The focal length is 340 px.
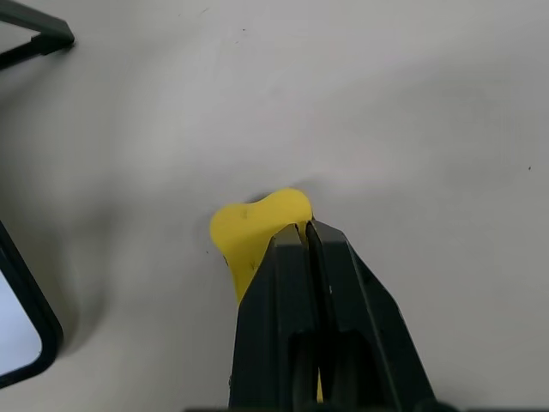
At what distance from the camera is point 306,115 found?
11.8cm

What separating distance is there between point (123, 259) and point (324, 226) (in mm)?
67

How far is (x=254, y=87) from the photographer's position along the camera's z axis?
0.12 m

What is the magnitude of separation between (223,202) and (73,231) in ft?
0.17

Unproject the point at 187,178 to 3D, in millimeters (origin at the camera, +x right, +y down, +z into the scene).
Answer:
(-28, -9, 117)

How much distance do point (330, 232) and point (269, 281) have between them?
24 mm

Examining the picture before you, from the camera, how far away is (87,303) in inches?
4.26

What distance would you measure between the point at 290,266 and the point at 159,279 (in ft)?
0.19

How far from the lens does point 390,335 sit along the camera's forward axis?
6.2 centimetres

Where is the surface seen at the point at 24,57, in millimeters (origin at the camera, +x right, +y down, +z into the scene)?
(-93, -56, 126)

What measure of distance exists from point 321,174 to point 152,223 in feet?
0.19

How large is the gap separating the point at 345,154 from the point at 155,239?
7.0cm

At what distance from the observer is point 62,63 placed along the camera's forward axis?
0.13 meters

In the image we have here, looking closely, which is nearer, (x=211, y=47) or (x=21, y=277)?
(x=21, y=277)

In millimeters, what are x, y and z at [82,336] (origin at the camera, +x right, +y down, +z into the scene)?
(-59, 41, 106)

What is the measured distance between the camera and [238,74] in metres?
0.12

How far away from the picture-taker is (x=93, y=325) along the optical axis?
0.11m

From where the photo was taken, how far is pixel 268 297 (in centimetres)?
6.7

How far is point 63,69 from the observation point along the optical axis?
0.13 metres
